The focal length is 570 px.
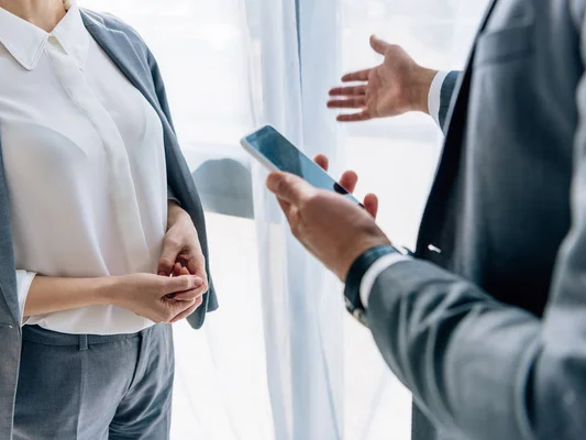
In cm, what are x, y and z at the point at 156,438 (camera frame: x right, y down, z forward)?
(-28, 45, 118)

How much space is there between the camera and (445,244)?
0.59m

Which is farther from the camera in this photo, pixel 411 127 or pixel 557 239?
pixel 411 127

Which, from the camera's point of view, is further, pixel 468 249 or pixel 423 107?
pixel 423 107

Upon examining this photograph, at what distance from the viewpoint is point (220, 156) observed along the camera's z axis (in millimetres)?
1385

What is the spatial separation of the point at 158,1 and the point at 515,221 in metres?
1.11

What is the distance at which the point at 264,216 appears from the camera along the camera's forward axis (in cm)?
127

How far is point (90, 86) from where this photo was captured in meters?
1.03

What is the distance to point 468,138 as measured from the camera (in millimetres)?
540

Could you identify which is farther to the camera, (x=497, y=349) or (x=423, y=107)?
(x=423, y=107)

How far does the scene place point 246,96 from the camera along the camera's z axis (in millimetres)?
1251

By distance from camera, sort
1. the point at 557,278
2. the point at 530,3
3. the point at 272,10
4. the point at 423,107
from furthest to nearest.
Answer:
the point at 272,10 > the point at 423,107 > the point at 530,3 > the point at 557,278

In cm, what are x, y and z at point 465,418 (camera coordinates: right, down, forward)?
(13, 15, 43)

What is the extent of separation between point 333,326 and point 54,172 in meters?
0.68

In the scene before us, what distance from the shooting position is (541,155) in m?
0.48

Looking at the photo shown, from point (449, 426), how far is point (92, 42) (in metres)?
0.95

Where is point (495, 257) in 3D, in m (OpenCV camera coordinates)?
(0.18, 0.03, 0.52)

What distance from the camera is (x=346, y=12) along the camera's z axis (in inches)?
42.9

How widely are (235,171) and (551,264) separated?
3.15 ft

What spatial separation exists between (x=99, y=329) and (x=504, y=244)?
73 cm

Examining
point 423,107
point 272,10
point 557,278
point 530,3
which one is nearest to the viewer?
point 557,278

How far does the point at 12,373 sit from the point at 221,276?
23.7 inches

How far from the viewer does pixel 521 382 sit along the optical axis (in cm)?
39
